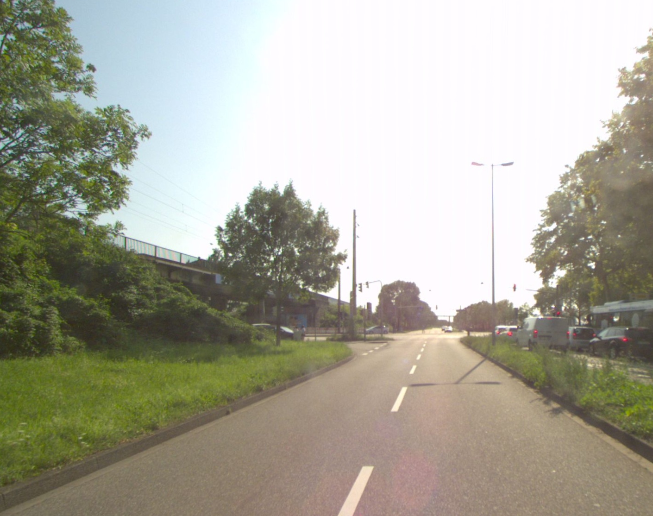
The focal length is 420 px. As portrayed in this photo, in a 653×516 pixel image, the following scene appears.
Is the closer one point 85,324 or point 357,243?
point 85,324

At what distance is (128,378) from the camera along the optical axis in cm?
1172

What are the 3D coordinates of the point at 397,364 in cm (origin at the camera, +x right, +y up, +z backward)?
(303, -441, -1709)

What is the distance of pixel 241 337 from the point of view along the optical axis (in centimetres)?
2274

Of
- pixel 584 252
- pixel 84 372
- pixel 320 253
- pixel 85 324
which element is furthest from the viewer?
pixel 584 252

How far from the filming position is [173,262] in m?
39.8

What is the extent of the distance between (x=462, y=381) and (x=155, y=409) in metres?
7.65

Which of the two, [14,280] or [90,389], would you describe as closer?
[90,389]

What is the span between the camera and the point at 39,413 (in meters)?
7.86

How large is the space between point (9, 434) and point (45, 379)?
4.32 metres

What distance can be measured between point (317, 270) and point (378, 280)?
25.3m

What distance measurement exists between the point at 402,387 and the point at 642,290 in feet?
116

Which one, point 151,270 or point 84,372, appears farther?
point 151,270

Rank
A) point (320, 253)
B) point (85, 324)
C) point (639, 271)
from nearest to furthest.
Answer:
point (85, 324) < point (320, 253) < point (639, 271)

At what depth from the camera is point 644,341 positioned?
14616 millimetres

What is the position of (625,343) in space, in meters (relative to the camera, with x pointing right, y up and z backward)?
(12.30, -3.35, -15.00)

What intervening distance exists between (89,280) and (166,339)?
412 cm

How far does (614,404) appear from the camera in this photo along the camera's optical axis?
5.94 m

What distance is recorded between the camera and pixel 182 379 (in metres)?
11.7

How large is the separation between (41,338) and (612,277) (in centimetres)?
4037

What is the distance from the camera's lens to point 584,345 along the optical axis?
69.9 feet

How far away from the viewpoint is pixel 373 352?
25056 millimetres

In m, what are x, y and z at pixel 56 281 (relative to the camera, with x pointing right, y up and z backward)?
(-11.25, -1.25, -21.15)
